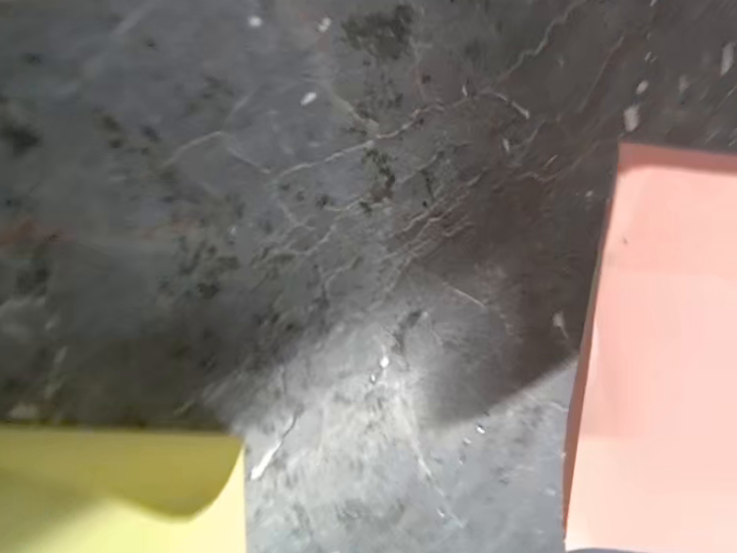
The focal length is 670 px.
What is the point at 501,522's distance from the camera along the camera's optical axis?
0.502 feet

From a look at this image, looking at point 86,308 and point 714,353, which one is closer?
point 714,353

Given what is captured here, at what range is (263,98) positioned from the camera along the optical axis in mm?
116

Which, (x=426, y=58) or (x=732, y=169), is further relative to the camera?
(x=426, y=58)

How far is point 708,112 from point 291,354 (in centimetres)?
11.3

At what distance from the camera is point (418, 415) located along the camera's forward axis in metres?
0.139

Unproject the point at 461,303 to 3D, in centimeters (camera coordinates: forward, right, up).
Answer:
(13.7, 2.0, -0.5)

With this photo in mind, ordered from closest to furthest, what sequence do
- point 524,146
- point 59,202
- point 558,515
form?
point 59,202 < point 524,146 < point 558,515

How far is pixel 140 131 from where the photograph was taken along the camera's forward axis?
0.111m

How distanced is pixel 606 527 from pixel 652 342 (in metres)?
0.035

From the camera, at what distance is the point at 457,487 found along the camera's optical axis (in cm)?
14.6

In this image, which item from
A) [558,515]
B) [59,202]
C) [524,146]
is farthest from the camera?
[558,515]

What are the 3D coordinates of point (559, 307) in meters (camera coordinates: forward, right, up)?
(0.147, 0.043, -0.007)

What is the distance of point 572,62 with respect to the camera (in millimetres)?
135

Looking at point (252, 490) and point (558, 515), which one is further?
point (558, 515)

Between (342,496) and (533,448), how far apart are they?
45 millimetres

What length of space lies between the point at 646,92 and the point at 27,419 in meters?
0.128

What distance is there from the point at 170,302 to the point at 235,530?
39 mm

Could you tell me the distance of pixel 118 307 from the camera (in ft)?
0.378

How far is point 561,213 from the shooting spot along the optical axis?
0.142 meters

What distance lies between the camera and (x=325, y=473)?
0.134 meters

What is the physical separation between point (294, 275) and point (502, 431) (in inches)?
2.26

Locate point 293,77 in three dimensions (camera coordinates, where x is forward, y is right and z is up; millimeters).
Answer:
(117, -10, 30)
